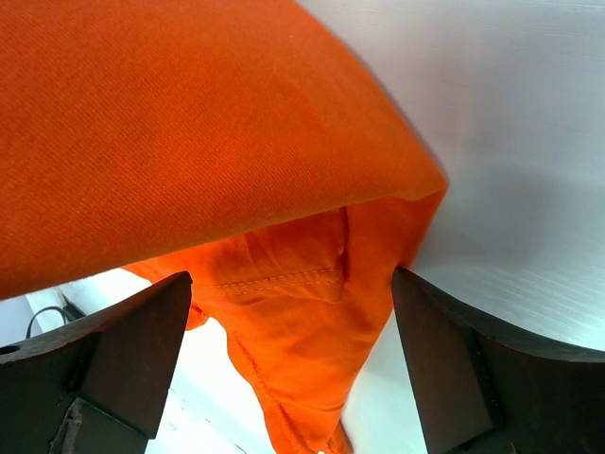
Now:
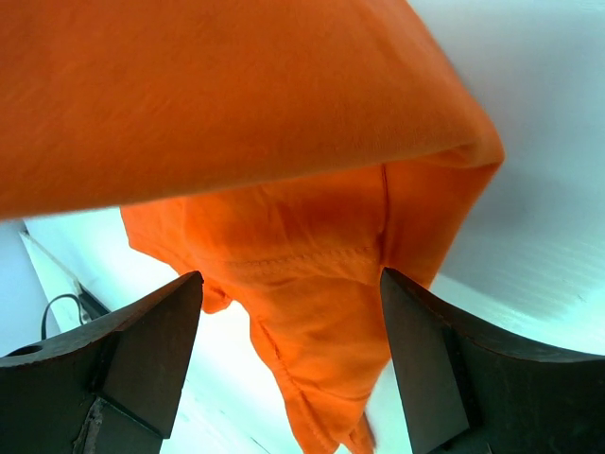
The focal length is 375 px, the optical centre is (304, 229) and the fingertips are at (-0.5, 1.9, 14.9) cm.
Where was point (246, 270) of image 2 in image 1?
[217, 291]
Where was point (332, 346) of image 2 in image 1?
[304, 360]
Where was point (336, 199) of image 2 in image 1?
[297, 224]
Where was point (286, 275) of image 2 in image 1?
[256, 295]
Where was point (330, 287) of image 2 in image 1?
[298, 305]
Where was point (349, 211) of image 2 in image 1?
[309, 235]
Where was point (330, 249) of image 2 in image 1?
[294, 271]
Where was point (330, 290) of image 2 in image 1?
[298, 308]
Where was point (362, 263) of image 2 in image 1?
[326, 283]
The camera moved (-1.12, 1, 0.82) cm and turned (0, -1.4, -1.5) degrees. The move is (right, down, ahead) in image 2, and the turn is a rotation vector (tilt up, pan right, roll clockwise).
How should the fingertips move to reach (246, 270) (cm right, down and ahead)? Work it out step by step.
Match in image 1: (217, 291)
Lens distortion: small
Corrected for the turn = (217, 291) rotated by (0, 1.4, 1.5) degrees = (225, 288)
Shift in x = 225 - 246 = -21 px
Pixels from centre = 225 - 304 = -79 px
Depth = (focal length * move right - pixels from centre * move ahead) / shift = (375 * (-1.12) - (-79) * 0.82) / (-21) = (-420 - (-64.78)) / (-21) = -355.22 / (-21) = 16.9 cm
Right of the camera = (x - centre x) * depth / focal length = (246 - 304) * 16.9 / 375 = -2.6 cm
Down from the camera = (y - centre y) * depth / focal length = (270 - 229) * 16.9 / 375 = 1.8 cm
Offset = (right, down, depth) - fingertips = (-2.6, 1.8, 16.9) - (-0.5, 1.9, 14.9) = (-2.1, -0.1, 2.0) cm
Between the fingers? maybe
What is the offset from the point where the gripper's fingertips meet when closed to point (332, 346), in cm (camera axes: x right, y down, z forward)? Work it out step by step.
Match in image 1: (304, 360)
Lens distortion: small
Corrected for the turn = (304, 360) rotated by (0, 1.4, 1.5) degrees = (310, 360)
Shift in x = 310 - 332 = -22 px
Pixels from centre = 310 - 304 = 6 px
Depth = (focal length * move right - pixels from centre * move ahead) / shift = (375 * (-1.12) - 6 * 0.82) / (-22) = (-420 - 4.92) / (-22) = -424.92 / (-22) = 19.3 cm
Right of the camera = (x - centre x) * depth / focal length = (332 - 304) * 19.3 / 375 = 1.4 cm
Down from the camera = (y - centre y) * depth / focal length = (346 - 229) * 19.3 / 375 = 6.0 cm
Offset = (right, down, depth) - fingertips = (1.4, 6.0, 19.3) - (-0.5, 1.9, 14.9) = (1.9, 4.1, 4.4) cm
Between the fingers? no
